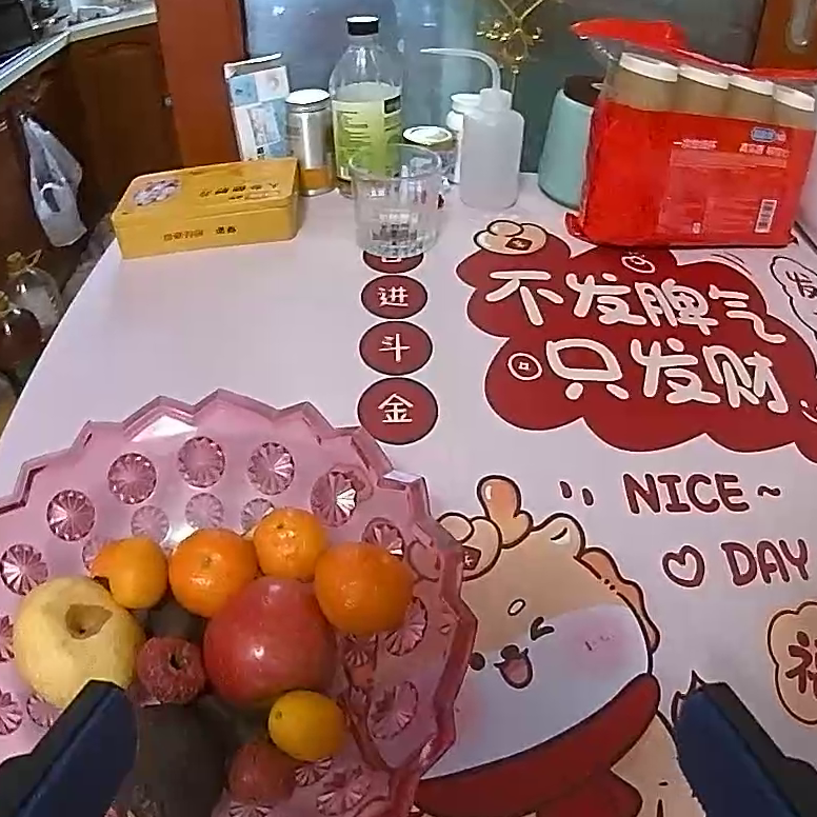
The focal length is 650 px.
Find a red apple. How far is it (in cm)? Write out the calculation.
Pixel: (265, 639)
Edges: (253, 580), (279, 693)
Span in pixels = sqrt((279 - 253)**2 + (693 - 580)**2) = 116 px
Actual span ~ 5.3 cm
Distance = focal length * actual span / span in pixels = 650 * 5.3 / 116 = 29.7 cm
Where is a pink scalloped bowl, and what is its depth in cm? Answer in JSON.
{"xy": [178, 469], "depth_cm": 36.5}
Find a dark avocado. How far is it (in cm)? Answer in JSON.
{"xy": [178, 777], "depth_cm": 22.8}
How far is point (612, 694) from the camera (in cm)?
32.7
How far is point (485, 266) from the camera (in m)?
0.559
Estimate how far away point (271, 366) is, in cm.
47.6
